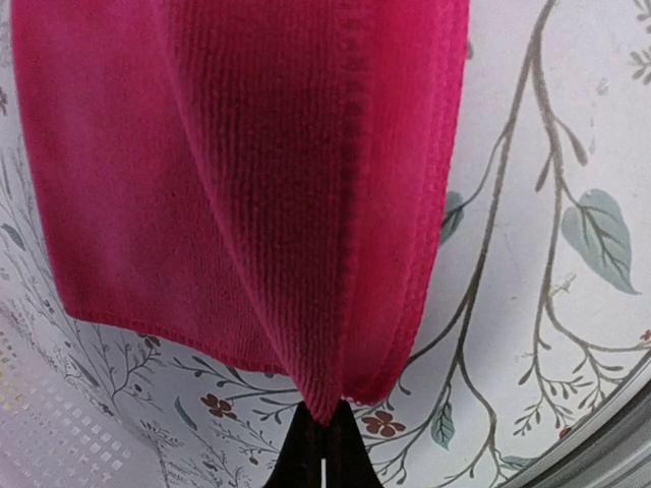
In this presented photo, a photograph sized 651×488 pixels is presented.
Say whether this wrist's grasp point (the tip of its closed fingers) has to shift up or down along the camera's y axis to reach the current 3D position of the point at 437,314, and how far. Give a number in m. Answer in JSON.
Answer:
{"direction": "up", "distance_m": 0.033}

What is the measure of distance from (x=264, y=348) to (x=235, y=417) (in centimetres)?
6.6

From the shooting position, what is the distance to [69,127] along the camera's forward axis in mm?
87

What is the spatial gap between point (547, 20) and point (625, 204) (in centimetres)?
4.2

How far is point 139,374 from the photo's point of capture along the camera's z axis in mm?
158

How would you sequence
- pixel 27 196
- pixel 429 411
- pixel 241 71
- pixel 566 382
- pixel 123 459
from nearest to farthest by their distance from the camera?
pixel 241 71
pixel 566 382
pixel 429 411
pixel 27 196
pixel 123 459

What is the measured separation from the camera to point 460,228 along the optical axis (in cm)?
7.2

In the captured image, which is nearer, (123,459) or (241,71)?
(241,71)

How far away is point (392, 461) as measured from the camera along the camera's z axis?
123 millimetres

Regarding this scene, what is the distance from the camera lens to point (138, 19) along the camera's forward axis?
0.07 m

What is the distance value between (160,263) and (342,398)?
2.77 inches

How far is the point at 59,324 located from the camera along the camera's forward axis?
0.578 ft

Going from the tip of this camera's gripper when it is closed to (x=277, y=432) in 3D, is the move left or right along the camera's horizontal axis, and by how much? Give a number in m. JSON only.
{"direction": "left", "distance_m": 0.020}

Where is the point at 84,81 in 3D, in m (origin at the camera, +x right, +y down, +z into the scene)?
(-0.070, -0.046, 0.078)

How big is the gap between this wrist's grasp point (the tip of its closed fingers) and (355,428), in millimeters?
19

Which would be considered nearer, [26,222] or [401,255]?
[401,255]

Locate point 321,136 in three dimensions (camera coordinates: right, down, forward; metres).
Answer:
(0.000, -0.019, 0.064)

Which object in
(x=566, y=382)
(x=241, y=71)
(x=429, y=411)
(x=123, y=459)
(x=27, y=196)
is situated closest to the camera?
(x=241, y=71)

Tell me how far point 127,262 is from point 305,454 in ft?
0.28

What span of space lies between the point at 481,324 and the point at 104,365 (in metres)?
0.21

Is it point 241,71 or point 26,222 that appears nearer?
point 241,71

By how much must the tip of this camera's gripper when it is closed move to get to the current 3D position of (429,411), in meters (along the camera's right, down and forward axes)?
(0.035, 0.005, 0.007)

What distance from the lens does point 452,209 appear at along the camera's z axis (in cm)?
7.1

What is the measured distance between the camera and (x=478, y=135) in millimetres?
62

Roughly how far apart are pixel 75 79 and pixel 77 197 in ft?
0.13

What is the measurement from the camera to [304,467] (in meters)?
0.06

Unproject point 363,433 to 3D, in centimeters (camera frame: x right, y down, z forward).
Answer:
(1.6, 7.4, 11.8)
